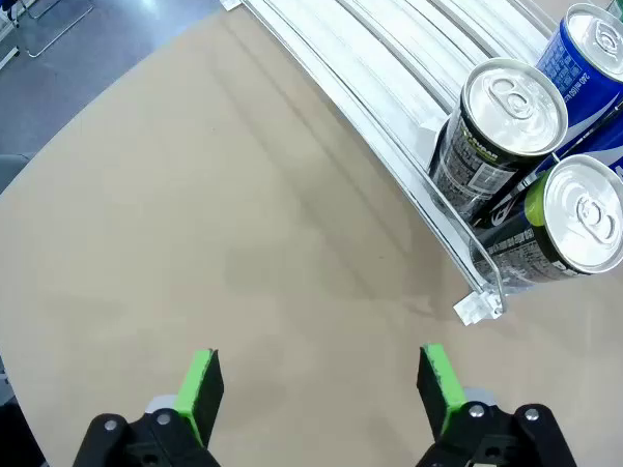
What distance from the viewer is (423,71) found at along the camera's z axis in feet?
0.912

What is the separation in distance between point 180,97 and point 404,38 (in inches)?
8.10

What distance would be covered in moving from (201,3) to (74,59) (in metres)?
0.750

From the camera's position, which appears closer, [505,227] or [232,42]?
[505,227]

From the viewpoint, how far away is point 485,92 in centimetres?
14.5

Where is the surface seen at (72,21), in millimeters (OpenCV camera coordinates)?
(-1423, -1256, 1625)

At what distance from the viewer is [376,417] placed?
0.240m

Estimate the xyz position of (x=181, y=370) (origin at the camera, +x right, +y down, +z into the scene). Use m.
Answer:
(-0.101, 0.106, 0.265)

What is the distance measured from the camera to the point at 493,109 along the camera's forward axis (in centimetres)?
14.3

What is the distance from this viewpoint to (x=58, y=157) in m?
0.325

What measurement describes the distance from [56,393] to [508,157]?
0.400 meters

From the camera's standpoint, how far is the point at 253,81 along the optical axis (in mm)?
304

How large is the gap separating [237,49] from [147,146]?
0.122m

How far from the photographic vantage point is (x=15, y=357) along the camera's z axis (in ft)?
0.950

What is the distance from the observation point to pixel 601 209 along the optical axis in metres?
0.126

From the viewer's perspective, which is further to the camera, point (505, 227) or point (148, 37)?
point (148, 37)

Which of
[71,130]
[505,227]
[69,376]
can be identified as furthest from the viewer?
[71,130]

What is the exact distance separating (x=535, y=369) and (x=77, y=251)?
0.397m

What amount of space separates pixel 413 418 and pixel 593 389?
153 millimetres

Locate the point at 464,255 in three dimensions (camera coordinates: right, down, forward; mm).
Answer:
(106, 15, 243)

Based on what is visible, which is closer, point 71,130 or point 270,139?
point 270,139

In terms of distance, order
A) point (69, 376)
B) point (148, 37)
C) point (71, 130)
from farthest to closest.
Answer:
point (148, 37) > point (71, 130) > point (69, 376)

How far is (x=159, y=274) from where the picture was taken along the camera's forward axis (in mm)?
282
